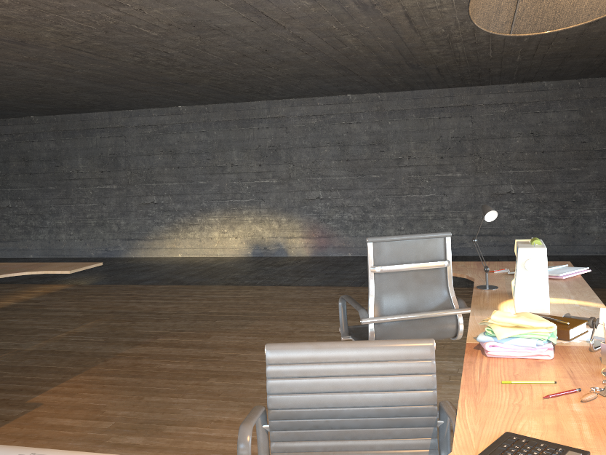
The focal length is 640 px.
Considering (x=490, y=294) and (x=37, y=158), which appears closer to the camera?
(x=490, y=294)

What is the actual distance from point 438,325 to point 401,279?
29 cm

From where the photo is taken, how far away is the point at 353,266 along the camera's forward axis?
368 inches

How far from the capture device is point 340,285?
26.0 feet

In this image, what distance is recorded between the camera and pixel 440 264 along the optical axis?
3.18 meters

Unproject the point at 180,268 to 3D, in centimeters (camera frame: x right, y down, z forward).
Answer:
(-185, 61, 990)

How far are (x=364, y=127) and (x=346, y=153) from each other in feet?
1.66

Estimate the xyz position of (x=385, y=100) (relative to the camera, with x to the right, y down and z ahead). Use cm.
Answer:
(132, -202, 1002)

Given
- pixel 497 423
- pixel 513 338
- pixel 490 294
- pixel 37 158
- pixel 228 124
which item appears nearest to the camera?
pixel 497 423

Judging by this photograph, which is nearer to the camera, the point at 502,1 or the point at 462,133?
the point at 502,1

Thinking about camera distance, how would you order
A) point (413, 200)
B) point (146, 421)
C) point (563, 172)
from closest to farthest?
1. point (146, 421)
2. point (563, 172)
3. point (413, 200)

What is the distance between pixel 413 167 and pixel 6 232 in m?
7.66

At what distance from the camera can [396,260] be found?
3162mm

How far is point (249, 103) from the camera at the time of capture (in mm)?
10674

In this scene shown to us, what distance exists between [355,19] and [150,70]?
3.01 metres

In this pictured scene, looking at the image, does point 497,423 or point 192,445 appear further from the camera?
point 192,445

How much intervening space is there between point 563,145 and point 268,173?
4.66 metres

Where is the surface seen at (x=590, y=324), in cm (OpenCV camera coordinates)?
(92, 31, 208)

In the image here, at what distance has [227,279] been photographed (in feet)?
28.8

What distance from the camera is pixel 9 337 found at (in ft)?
19.0

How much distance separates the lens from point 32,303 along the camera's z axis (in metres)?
7.27

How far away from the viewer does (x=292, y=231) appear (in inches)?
420

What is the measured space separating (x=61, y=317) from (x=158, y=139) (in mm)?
5292
